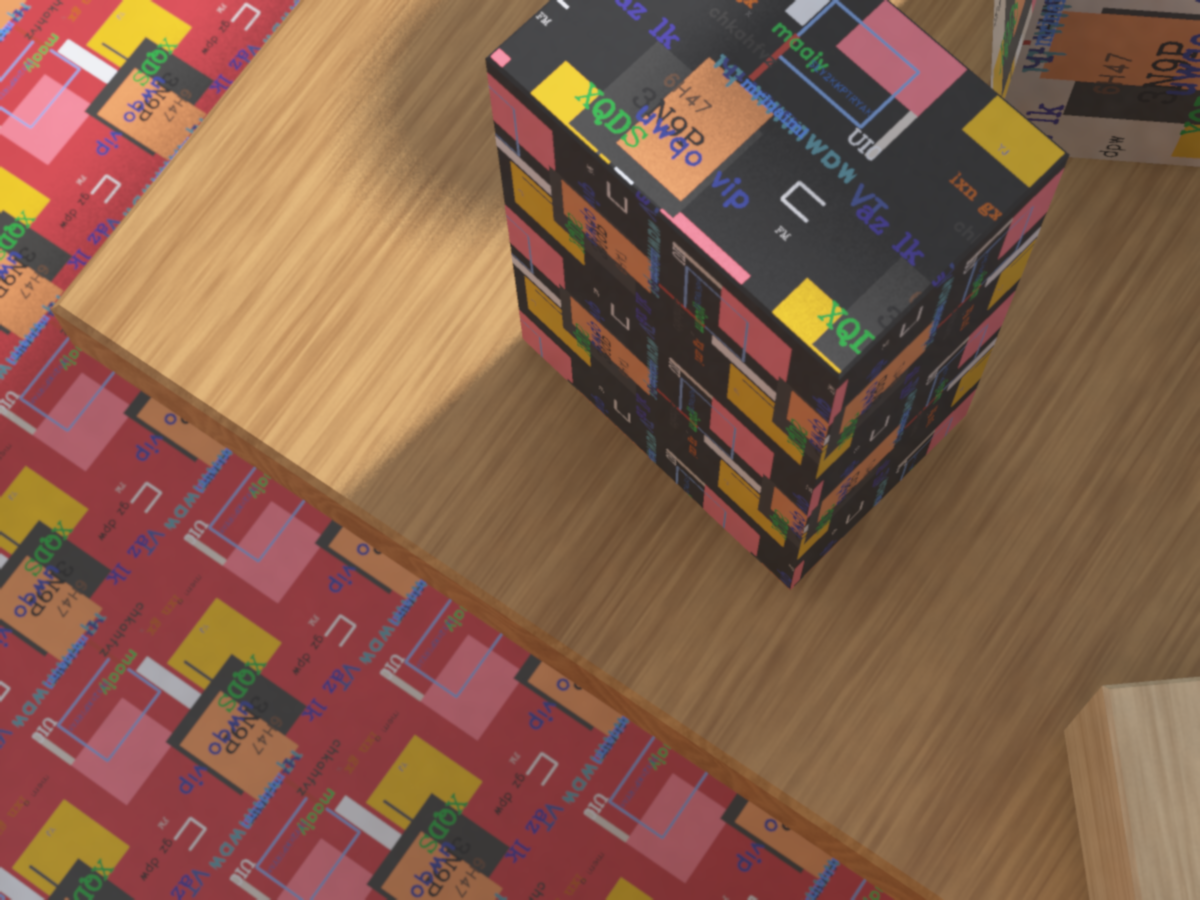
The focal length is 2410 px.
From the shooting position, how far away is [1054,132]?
0.618 meters

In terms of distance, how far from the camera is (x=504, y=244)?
0.626 metres

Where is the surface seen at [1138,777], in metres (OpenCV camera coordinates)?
(0.118, 0.072, 0.528)

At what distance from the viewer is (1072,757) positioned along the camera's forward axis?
0.576 meters

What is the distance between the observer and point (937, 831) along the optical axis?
1.896 feet

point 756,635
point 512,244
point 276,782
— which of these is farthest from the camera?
point 276,782

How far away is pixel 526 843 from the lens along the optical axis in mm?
1450

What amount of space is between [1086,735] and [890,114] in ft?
0.558

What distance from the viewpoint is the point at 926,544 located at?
0.600 m

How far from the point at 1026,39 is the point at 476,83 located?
150 mm

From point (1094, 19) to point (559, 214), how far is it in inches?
5.61

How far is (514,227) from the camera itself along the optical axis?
544mm

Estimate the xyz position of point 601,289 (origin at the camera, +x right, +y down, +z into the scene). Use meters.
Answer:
(0.000, -0.035, 0.527)

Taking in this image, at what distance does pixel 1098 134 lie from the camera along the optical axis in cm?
61.6

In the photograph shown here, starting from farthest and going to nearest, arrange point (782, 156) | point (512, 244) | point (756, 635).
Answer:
1. point (756, 635)
2. point (512, 244)
3. point (782, 156)

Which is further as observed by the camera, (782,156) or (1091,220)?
(1091,220)

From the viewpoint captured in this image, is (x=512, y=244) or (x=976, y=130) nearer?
(x=976, y=130)

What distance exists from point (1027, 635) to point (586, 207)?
0.577 ft

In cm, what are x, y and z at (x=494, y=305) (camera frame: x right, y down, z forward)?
(-2.7, -3.7, 62.1)

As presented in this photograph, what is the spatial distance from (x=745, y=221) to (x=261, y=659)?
1071 millimetres

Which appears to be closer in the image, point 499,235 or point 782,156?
point 782,156

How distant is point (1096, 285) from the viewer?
620mm

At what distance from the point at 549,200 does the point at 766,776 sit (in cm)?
16.0
